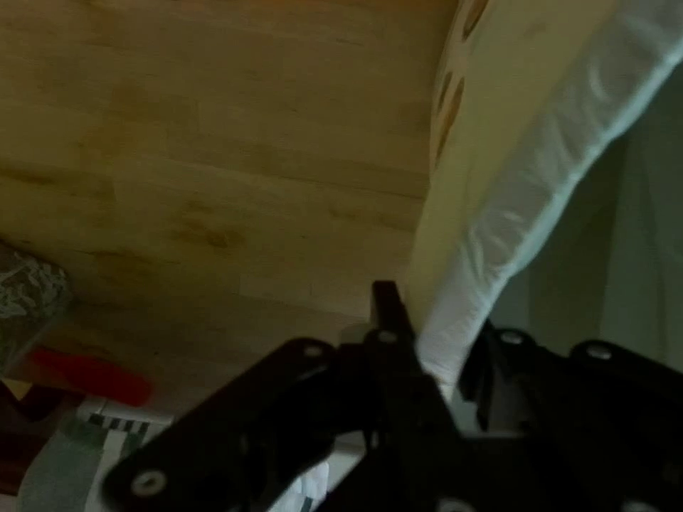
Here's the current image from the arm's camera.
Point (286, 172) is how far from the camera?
Approximately 35.7 centimeters.
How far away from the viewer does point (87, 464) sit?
Approximately 35.0 centimeters.
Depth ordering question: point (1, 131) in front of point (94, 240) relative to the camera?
Yes.
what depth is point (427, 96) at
Approximately 31.4 centimeters.
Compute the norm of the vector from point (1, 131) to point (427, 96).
Approximately 29.3 centimeters.
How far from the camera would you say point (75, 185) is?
Approximately 38.1 centimeters.
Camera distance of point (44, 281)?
Approximately 41.6 centimeters.
